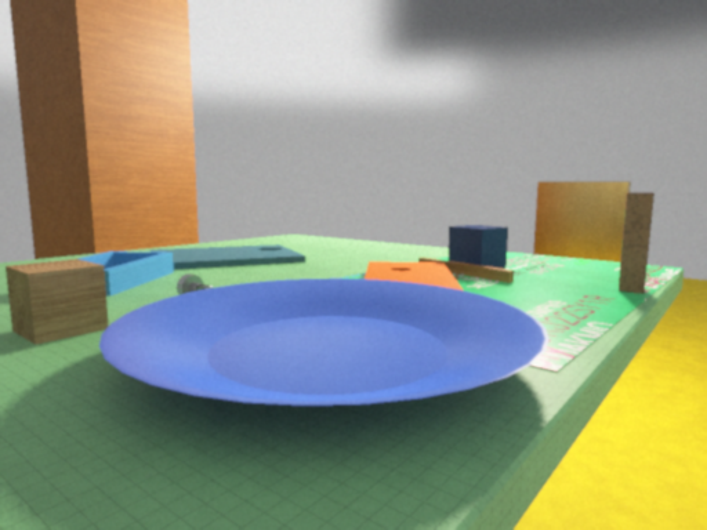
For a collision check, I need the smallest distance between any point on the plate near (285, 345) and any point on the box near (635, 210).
8.4 inches
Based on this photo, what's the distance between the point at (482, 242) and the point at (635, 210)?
6.8 inches
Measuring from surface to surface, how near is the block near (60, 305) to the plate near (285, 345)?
1.8 inches
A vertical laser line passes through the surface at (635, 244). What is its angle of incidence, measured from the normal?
90 deg
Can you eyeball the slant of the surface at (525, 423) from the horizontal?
0 deg
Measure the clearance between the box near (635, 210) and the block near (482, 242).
5.7 inches
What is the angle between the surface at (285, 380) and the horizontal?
0 deg
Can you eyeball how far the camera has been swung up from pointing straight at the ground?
81 deg
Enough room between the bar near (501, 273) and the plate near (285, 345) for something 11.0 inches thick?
no
